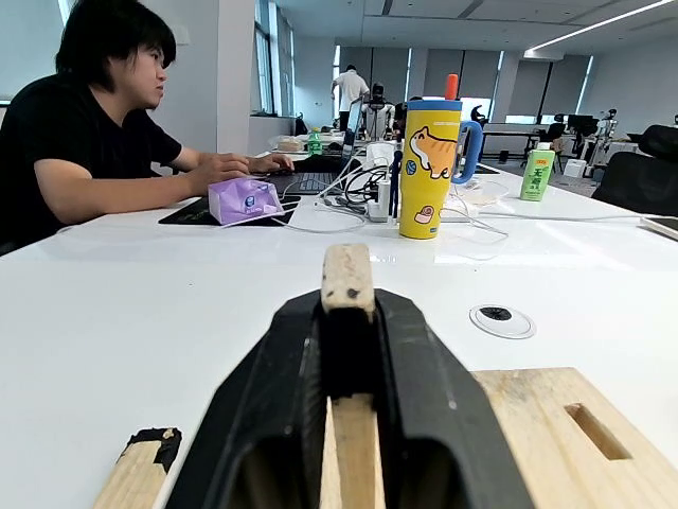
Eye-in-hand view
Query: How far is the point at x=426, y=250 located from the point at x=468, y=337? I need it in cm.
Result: approximately 21.1 cm
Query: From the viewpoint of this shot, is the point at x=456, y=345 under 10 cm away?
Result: no
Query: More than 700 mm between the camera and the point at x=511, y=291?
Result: no
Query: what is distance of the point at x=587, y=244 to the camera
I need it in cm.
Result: approximately 53.0 cm
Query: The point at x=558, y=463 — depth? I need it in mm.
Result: approximately 154 mm
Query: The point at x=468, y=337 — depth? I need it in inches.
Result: approximately 11.2 in
